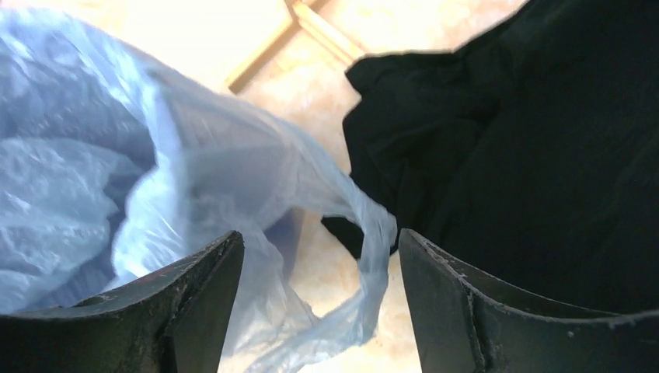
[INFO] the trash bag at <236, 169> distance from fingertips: 2.5 in.
